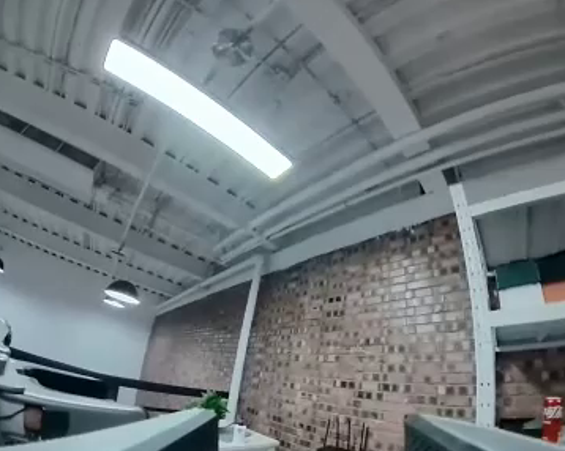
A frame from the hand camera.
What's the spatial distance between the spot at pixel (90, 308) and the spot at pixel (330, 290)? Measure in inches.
~232.8 in
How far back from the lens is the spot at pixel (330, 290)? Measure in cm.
~191.4 cm
